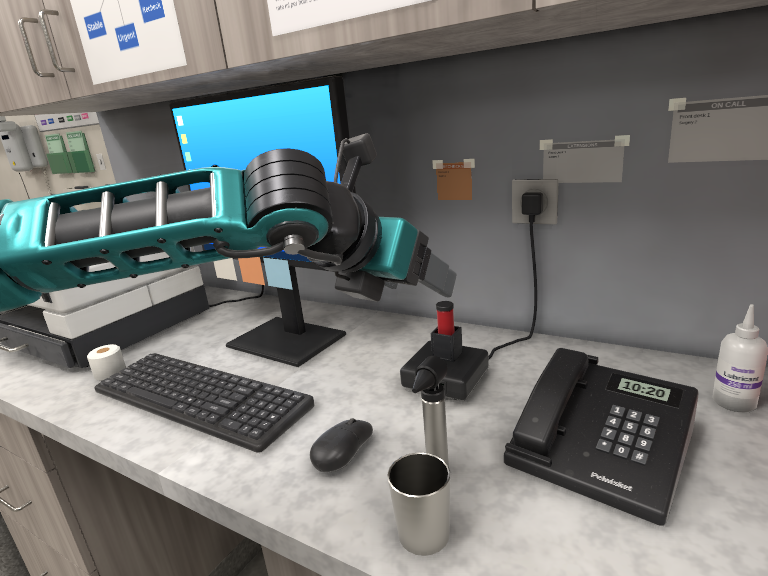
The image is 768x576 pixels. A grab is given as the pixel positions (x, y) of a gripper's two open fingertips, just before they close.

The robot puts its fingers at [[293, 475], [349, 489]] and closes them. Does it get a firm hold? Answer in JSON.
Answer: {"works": false, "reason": "misses"}

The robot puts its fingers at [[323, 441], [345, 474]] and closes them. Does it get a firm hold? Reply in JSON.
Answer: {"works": true}

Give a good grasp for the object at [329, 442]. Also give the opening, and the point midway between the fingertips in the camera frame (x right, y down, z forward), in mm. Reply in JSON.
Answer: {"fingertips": [[306, 458], [364, 458]], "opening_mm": 83, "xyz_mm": [-68, 236, 661]}

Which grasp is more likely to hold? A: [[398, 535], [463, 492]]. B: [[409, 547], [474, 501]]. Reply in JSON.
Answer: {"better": "A", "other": "slips"}

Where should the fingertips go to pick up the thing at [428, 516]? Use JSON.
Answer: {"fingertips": [[381, 514], [462, 503]]}

